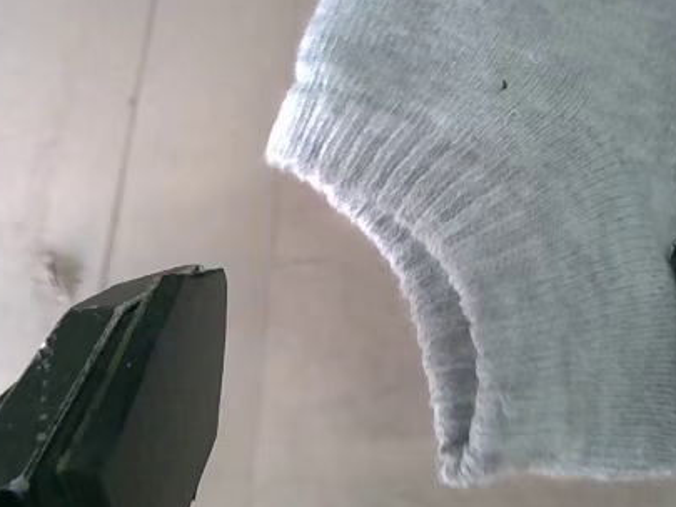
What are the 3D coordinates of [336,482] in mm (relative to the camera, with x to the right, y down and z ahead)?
(0, 39, 114)

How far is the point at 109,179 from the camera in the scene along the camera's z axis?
154 millimetres

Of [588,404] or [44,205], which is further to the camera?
[44,205]

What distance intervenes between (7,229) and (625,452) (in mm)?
142

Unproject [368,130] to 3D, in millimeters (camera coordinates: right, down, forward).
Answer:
(4, -18, 97)

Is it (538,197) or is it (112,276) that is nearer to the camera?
(538,197)

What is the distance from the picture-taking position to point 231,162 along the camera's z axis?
0.142 metres

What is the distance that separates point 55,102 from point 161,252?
0.057m

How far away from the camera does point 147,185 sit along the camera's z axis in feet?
0.489

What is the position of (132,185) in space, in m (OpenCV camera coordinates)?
(-0.046, -0.015, 0.151)

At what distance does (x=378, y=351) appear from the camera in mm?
113

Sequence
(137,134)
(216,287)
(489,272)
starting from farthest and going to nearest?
(137,134), (216,287), (489,272)

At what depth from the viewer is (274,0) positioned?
151 mm

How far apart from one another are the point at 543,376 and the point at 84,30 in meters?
0.145

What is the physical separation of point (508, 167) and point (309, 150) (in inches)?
1.21

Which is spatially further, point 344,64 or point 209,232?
point 209,232

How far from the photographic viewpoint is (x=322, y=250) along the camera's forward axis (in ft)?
0.405

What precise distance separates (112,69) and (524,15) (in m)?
0.105

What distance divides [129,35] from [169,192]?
48mm

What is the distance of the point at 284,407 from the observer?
0.121m

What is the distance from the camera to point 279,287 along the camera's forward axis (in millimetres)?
127

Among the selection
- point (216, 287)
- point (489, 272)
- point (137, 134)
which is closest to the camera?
point (489, 272)

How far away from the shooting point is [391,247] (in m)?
0.100
